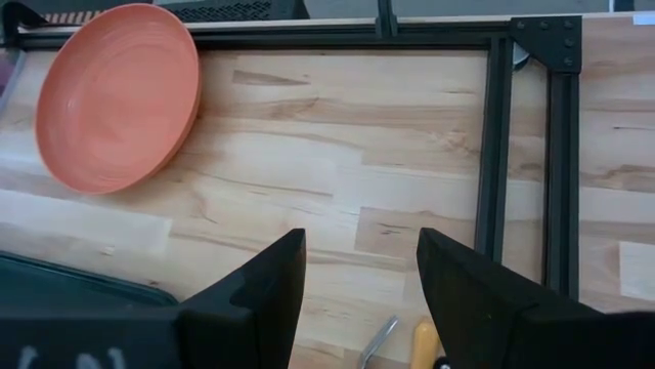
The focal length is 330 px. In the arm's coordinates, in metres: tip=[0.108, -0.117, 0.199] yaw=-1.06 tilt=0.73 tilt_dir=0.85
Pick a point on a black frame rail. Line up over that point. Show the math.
Black frame rail: pixel (547, 35)
Going straight down, the gripper lands at: (410, 278)
Error right in the picture ≈ 0.145 m
Error up in the picture ≈ 0.222 m
Picture right, in the arm's axes = (cos(yaw), sin(yaw)) = (cos(-1.06), sin(-1.06)) = (0.489, -0.872)
Picture up, in the arm's axes = (-sin(yaw), cos(yaw)) = (0.872, 0.489)
Move = error right · picture right + error up · picture up = 0.145 · (0.489, -0.872) + 0.222 · (0.872, 0.489) = (0.264, -0.018) m
New position = tip + move = (0.108, -0.117) + (0.264, -0.018) = (0.372, -0.135) m
Length of the move = √(0.264² + (-0.018)²) = 0.265 m
Already lined up (within 0.02 m)? 0.265 ≥ 0.02, so no
